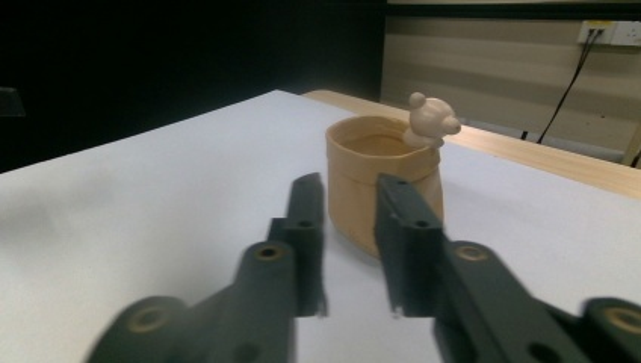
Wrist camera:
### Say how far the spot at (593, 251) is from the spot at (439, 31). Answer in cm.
Roughly 141.8 cm

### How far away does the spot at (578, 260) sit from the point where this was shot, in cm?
Roughly 21.1 cm

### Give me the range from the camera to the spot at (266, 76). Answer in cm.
Roughly 93.1 cm

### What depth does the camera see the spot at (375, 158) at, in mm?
Roughly 191 mm

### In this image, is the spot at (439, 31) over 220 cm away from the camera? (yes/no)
No

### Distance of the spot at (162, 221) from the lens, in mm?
Roughly 288 mm

